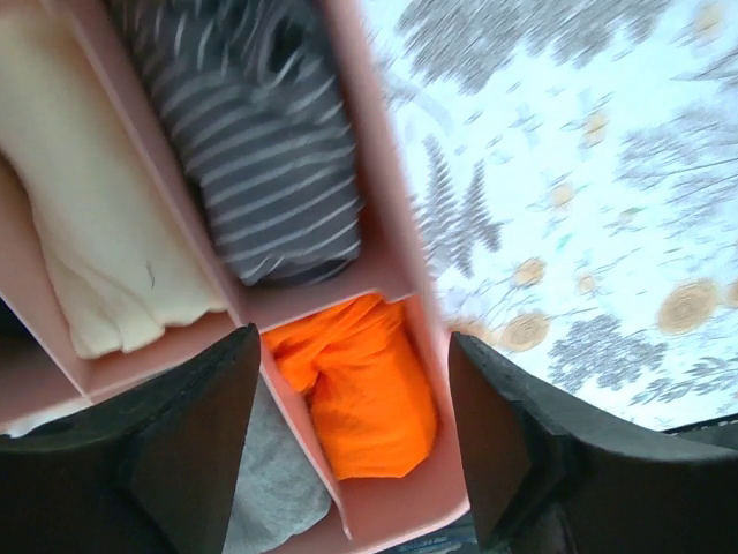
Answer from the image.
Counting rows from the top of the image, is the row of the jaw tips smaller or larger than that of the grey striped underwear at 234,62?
larger
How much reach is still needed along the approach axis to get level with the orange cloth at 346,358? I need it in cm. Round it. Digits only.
2
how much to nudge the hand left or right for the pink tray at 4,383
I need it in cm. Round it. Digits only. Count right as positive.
-13
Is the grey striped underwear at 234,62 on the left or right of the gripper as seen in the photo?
left
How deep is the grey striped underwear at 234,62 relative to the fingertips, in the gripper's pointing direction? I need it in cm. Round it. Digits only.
5
